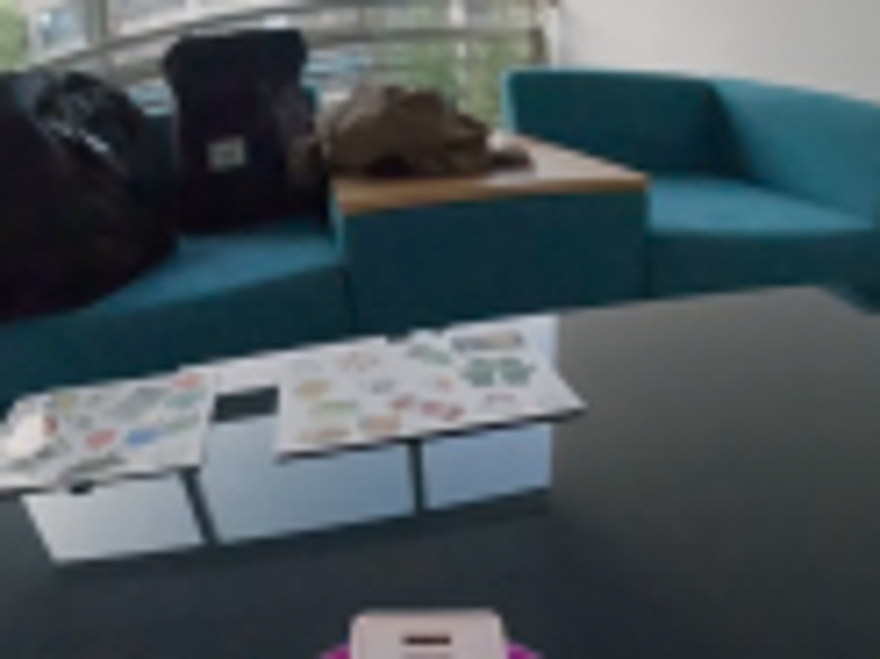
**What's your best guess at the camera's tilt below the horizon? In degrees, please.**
23 deg

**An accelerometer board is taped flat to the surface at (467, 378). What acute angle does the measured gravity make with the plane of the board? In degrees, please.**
89 deg

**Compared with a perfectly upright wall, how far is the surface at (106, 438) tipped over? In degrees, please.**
90 deg

